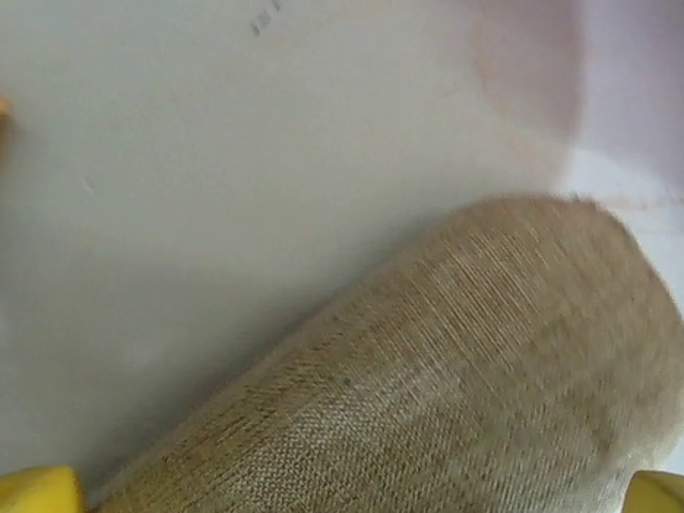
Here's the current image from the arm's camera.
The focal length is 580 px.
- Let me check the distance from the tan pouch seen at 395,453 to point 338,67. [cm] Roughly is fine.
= 7
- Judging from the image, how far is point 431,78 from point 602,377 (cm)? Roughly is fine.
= 6
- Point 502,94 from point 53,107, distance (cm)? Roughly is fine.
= 8
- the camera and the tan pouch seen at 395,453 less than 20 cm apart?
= yep
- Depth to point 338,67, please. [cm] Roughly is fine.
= 10
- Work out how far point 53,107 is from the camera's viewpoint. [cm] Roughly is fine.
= 9
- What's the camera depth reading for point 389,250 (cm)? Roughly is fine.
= 11
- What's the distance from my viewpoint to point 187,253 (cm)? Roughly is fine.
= 11
